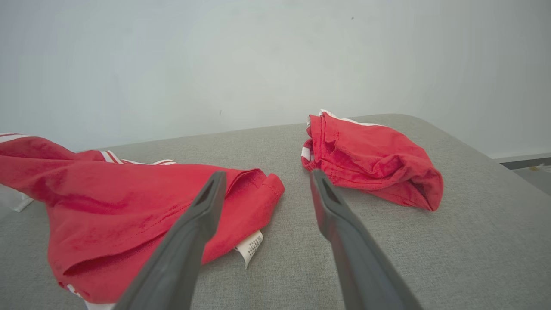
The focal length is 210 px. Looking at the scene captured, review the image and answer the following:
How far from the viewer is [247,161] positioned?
0.338m

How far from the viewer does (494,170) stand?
0.290 m

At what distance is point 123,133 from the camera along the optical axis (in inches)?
25.93

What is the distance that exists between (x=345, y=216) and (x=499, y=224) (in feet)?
0.838

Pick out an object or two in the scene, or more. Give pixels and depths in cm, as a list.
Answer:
- garment (129, 198): 24.1 cm

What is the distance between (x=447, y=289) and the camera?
169 millimetres

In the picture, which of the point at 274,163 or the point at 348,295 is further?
the point at 274,163

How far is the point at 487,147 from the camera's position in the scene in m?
0.737

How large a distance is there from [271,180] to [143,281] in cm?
18.6

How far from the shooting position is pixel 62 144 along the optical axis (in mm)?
667

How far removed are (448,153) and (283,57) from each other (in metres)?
0.441

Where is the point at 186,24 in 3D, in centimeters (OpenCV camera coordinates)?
(-22.5, -33.5, 52.8)

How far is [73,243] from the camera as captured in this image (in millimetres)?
195

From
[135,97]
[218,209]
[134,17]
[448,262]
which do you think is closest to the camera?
[218,209]

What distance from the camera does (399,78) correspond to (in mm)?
608

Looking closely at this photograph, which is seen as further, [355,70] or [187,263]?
[355,70]

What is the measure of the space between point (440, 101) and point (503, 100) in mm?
230

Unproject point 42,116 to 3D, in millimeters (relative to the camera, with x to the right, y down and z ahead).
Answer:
(-728, -123, 623)
